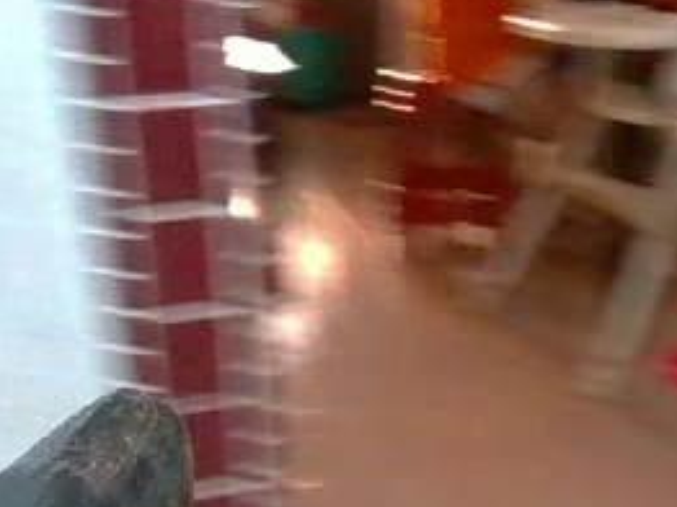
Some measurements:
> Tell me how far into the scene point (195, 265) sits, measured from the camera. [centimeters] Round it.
59 cm from the camera.
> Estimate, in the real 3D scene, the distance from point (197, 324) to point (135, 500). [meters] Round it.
They're about 0.53 m apart.
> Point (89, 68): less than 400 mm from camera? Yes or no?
No.
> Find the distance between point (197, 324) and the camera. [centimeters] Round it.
Its depth is about 61 cm.
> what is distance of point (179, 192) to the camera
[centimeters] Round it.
Around 58 cm.
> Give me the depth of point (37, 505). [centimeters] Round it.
7 cm or so.
